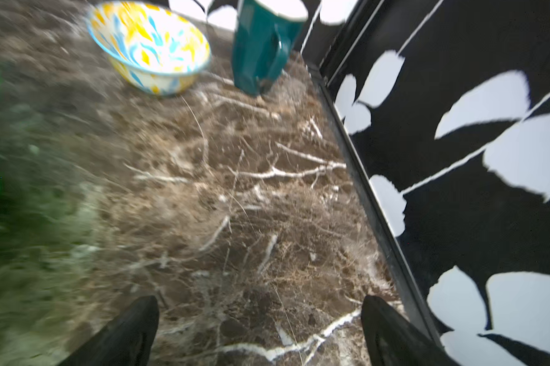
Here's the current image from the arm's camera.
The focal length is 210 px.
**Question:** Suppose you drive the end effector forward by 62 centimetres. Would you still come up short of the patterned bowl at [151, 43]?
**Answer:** No

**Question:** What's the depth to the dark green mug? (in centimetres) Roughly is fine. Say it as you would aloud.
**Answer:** Twenty-five centimetres

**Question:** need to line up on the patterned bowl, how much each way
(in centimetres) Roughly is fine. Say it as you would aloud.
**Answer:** Left by fourteen centimetres; up by twelve centimetres

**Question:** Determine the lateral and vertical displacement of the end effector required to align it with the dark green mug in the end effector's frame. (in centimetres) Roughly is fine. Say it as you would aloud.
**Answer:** Right by zero centimetres; up by twelve centimetres

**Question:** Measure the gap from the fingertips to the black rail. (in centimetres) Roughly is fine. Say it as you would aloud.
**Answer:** Thirty-one centimetres

